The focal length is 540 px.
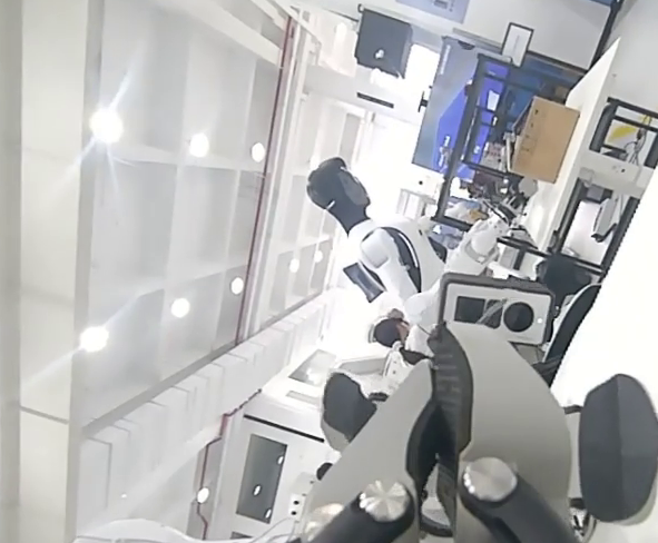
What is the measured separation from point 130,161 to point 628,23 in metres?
4.000

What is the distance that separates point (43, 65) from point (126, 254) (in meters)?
1.464

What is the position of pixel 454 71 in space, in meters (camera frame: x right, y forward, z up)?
(1.099, 4.324, 1.591)

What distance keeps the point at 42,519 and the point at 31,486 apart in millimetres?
258

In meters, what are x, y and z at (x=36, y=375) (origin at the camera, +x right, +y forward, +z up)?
(-1.872, 3.792, -0.739)

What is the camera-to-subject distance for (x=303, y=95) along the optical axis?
19.778ft

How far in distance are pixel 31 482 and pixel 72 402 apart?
0.698 m

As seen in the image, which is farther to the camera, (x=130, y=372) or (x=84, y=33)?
(x=130, y=372)

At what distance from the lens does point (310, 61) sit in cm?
587.1

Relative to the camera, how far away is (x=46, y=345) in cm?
375.6

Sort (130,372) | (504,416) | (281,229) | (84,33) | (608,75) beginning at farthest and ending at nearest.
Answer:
(281,229) → (130,372) → (84,33) → (608,75) → (504,416)

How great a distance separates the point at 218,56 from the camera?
16.752ft

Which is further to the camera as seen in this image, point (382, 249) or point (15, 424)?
point (15, 424)

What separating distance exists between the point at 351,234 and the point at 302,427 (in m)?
4.184

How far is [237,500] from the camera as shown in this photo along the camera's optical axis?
5.615 m

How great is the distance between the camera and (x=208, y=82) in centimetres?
505.3

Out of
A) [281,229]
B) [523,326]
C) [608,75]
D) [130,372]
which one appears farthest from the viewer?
[281,229]

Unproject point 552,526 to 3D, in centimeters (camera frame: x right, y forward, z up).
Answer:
(3.4, 6.6, -3.9)

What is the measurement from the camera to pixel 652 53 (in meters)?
2.967

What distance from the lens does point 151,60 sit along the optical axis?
451.8 centimetres

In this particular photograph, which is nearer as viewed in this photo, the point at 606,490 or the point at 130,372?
the point at 606,490

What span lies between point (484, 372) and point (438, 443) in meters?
0.023

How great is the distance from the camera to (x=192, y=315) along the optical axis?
5385mm
